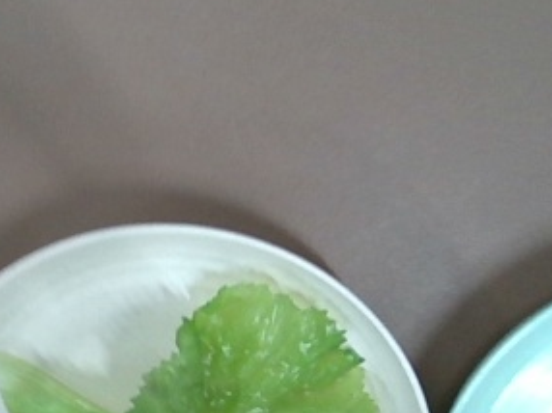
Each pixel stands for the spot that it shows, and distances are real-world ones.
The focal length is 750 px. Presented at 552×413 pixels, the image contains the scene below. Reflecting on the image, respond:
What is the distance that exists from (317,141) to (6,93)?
0.419 feet

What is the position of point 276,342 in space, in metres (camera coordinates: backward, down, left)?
(-0.307, 0.056, 0.000)

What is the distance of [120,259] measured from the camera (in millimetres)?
299

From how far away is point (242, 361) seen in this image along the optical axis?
1.005 ft

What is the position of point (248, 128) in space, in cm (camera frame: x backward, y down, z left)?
(-31.1, -3.1, 1.2)

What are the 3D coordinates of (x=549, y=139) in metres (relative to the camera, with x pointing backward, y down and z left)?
(-0.325, -0.026, -0.108)

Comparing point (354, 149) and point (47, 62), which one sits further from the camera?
point (354, 149)

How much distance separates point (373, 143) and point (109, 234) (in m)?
0.114

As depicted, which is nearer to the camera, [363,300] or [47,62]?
[47,62]

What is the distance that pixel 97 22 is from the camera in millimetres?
296

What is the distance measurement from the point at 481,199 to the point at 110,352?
16.7 centimetres

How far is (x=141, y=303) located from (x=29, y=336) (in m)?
0.050

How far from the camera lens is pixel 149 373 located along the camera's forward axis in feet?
1.033

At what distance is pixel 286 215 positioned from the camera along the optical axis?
319mm

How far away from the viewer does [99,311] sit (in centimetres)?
30.9

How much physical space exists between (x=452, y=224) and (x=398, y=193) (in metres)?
0.027

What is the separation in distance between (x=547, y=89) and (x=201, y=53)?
137 millimetres

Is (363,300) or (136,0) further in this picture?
(363,300)

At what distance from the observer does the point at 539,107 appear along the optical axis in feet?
1.058

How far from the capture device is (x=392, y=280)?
329 millimetres

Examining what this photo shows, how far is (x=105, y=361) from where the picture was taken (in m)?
0.313
